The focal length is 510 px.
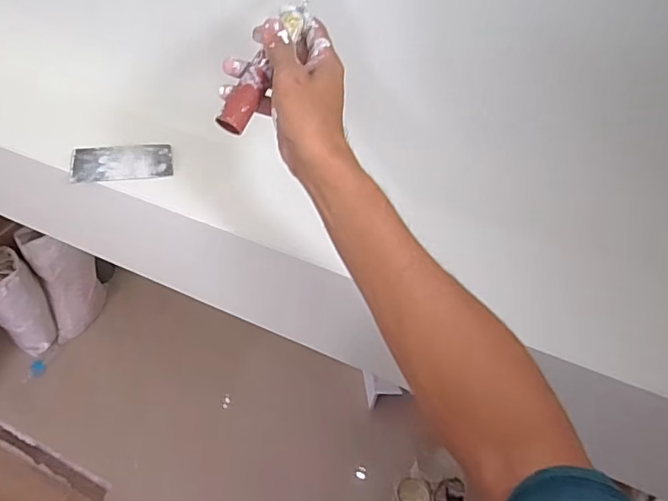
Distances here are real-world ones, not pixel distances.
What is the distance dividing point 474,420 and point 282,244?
41.1 cm

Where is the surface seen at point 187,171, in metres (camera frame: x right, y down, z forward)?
(-0.212, -0.115, 0.706)

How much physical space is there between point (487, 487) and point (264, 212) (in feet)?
1.482

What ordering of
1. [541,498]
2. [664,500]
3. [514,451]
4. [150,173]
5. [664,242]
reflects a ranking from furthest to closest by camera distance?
[664,500]
[664,242]
[150,173]
[514,451]
[541,498]

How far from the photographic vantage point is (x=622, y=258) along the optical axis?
84.4 cm

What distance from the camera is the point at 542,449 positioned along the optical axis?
347 mm

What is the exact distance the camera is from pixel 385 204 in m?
0.387

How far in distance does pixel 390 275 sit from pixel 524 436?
0.126 m

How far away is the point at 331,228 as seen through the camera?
411 mm

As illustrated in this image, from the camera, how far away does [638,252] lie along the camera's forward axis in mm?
821

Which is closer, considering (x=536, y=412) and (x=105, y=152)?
(x=536, y=412)

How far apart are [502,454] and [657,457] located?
26.62 inches

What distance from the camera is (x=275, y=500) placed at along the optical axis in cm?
269.5

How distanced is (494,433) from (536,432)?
0.025 metres

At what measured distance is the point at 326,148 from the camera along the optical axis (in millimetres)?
383

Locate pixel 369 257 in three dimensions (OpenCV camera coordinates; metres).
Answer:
(0.024, 0.003, 0.390)

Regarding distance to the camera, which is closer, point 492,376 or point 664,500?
point 492,376

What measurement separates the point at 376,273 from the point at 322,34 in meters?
0.208

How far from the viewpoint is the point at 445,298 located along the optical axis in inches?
14.75

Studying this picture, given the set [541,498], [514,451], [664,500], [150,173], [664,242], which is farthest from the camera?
[664,500]

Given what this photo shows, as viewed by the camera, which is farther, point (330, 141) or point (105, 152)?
point (105, 152)

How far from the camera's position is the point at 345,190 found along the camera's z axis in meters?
0.380

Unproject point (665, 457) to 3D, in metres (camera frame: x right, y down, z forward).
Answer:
(0.483, 0.298, 0.880)
